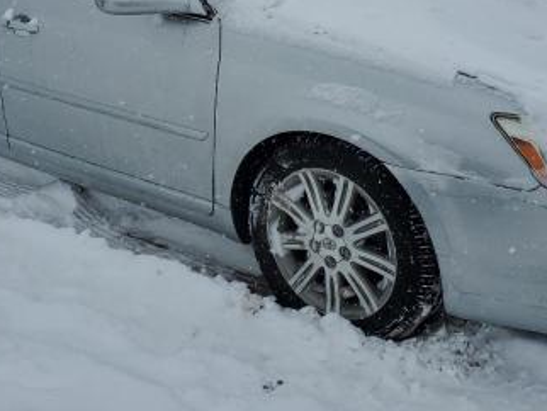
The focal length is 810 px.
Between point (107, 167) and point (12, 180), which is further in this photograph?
point (12, 180)

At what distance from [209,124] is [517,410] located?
138 cm

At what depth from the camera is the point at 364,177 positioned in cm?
260

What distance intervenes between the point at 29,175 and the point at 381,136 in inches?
93.1

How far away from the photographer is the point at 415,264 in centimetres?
263

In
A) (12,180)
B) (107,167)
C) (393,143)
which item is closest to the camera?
(393,143)

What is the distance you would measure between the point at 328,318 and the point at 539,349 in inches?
28.2

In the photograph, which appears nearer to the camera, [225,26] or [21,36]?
[225,26]

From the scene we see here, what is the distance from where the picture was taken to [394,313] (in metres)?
2.72

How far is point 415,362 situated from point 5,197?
2224 mm

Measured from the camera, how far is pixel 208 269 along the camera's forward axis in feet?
11.1

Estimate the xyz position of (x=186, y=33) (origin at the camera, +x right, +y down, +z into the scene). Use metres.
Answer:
(-0.32, -0.62, 2.91)

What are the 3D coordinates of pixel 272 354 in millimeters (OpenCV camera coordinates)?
(-3, 490, 2763)

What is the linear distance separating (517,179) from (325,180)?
662 millimetres

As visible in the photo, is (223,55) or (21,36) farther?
(21,36)

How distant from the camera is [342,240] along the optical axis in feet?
9.06

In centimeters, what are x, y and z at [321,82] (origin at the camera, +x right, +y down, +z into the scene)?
(16, -40, 262)

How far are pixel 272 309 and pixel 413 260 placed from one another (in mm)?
608

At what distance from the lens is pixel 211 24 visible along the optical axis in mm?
2852

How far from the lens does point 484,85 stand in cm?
240

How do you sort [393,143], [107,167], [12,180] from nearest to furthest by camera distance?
[393,143] → [107,167] → [12,180]

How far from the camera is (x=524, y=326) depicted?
2.57 m

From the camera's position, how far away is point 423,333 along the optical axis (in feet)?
9.58
